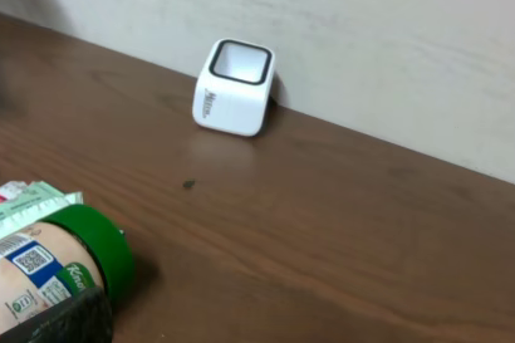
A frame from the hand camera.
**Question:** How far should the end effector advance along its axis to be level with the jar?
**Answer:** 10.9 cm.

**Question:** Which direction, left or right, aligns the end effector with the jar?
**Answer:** Left.

